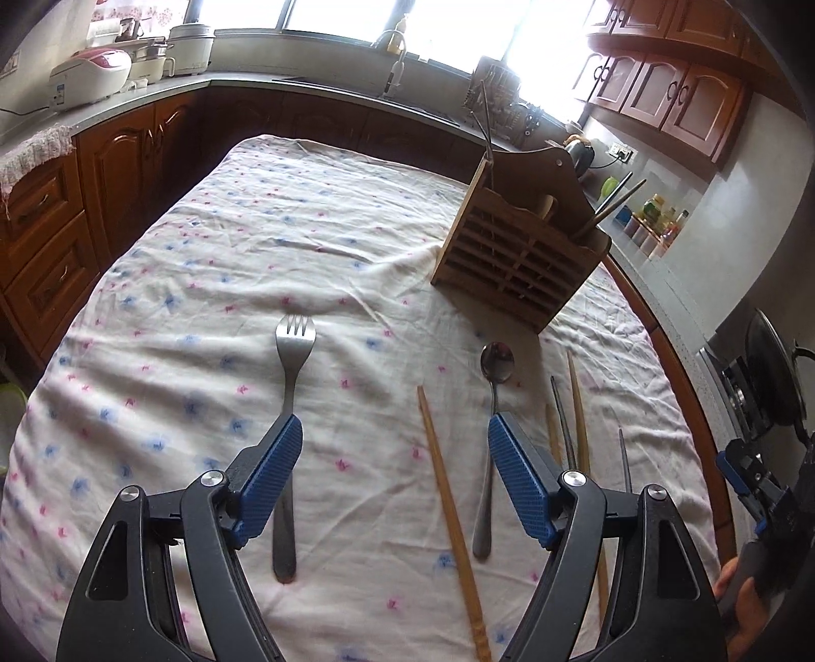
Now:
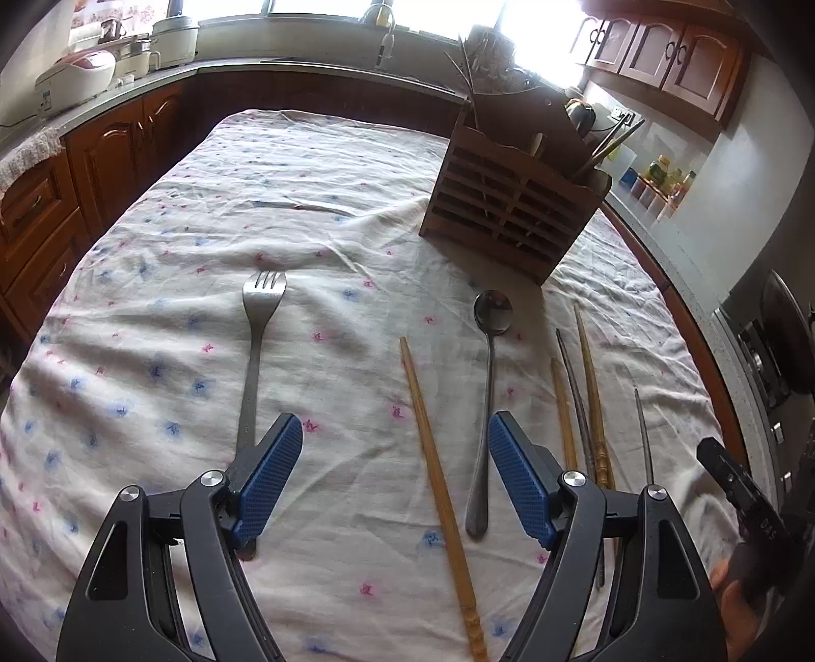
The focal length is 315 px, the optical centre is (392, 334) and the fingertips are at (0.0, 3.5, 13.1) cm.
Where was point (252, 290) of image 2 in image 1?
[285, 336]
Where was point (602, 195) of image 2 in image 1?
[602, 255]
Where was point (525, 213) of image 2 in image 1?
[530, 269]
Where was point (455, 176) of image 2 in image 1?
[469, 233]
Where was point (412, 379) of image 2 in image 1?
[428, 423]
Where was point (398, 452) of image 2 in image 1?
[417, 488]
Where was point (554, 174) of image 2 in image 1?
[561, 236]
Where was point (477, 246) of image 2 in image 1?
[482, 296]
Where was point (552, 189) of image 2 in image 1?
[558, 250]
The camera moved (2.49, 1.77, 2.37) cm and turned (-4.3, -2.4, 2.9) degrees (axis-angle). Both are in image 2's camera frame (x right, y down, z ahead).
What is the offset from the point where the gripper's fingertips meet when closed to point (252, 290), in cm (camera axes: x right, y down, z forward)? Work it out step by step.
In image 1: (285, 336)
Lens distortion: too large to triangulate
Estimated depth ~ 19.0 cm
Right of the camera ~ -9.1 cm
Down from the camera ~ -2.9 cm
Offset = (right, down, depth) - fingertips = (-9.1, -2.9, 19.0) - (0.0, 3.5, 13.1) = (-9.1, -6.4, 5.9) cm
Between the fingers? no
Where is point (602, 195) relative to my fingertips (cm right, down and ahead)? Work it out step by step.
In image 1: (602, 255)
Lens distortion: too large to triangulate
Estimated depth ~ 21.4 cm
Right of the camera ~ 18.7 cm
Down from the camera ~ -12.3 cm
Offset = (right, down, depth) - fingertips = (18.7, -12.3, 21.4) - (0.0, 3.5, 13.1) = (18.7, -15.8, 8.3) cm
Between the fingers? no
